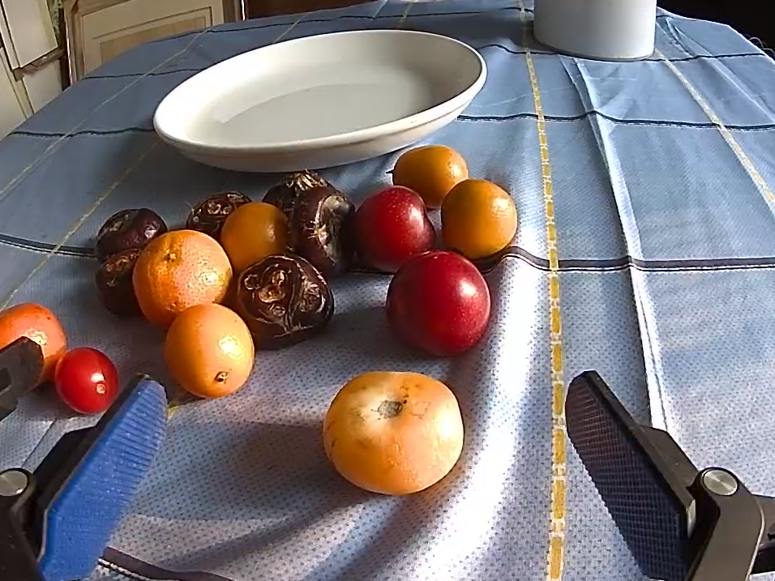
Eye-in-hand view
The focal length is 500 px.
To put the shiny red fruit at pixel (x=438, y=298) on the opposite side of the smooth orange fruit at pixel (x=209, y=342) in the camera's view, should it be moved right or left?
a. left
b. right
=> a
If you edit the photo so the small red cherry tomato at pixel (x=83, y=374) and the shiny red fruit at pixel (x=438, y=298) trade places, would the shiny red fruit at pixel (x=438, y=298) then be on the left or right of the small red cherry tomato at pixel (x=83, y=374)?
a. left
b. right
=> a
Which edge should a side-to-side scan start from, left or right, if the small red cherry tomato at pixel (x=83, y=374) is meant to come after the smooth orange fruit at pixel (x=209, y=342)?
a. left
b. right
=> b
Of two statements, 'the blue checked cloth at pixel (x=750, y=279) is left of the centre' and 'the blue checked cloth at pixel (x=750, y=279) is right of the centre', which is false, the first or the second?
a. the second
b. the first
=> b
